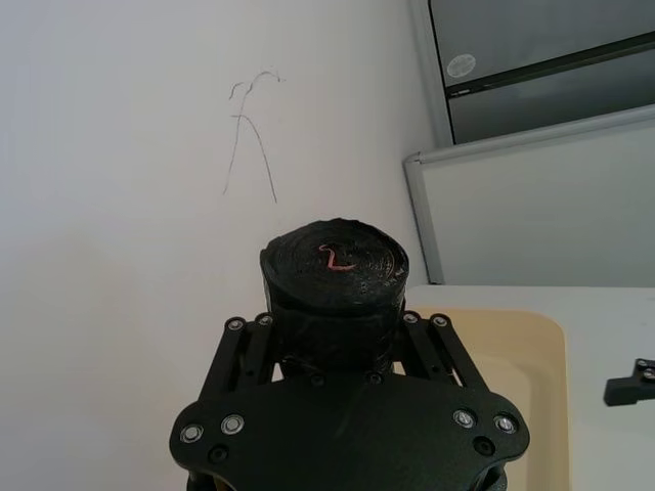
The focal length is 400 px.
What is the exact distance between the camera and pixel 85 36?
231mm

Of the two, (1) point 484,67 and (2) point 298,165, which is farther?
(1) point 484,67

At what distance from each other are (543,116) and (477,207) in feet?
1.293

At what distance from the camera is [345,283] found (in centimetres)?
13.1

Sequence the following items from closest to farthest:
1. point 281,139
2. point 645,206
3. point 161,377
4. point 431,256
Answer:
point 161,377, point 281,139, point 645,206, point 431,256

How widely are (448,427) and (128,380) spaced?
0.233m

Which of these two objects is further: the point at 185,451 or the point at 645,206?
the point at 645,206

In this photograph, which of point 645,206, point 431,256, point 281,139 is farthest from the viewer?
point 431,256

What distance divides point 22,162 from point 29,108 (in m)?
0.028

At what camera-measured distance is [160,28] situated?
0.276 metres

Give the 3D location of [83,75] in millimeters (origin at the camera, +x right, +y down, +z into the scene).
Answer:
(-141, -100, 231)

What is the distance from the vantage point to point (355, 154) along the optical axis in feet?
1.880

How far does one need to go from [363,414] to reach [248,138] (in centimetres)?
30.1

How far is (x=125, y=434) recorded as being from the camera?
10.48 inches

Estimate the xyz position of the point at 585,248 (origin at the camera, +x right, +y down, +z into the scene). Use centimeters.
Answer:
(46.7, 0.1, 71.8)

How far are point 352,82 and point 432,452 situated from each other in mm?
537

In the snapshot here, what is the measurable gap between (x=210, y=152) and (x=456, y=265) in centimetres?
61.8

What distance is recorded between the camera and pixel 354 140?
1.865 feet

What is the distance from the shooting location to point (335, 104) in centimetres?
51.4

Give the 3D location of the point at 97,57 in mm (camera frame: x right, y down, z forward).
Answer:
(-137, -113, 238)

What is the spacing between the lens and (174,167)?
0.295 metres

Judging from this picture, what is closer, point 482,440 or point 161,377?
point 482,440

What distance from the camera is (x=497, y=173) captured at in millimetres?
717
